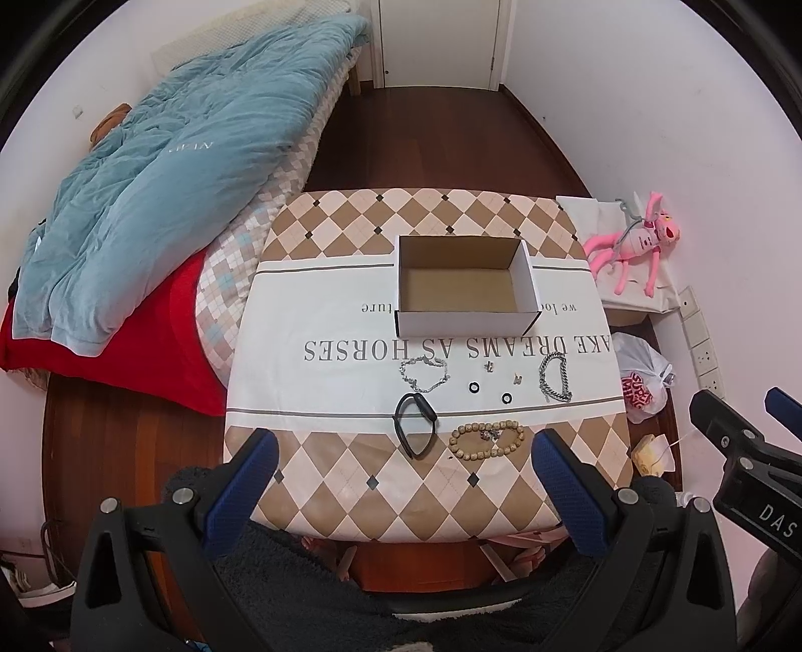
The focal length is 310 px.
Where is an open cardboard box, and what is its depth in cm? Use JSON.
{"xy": [463, 289], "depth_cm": 44.1}
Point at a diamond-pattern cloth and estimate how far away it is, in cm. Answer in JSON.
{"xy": [350, 482], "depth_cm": 33.8}
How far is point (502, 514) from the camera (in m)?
0.317
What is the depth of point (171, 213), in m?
0.349
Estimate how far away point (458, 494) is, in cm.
33.0
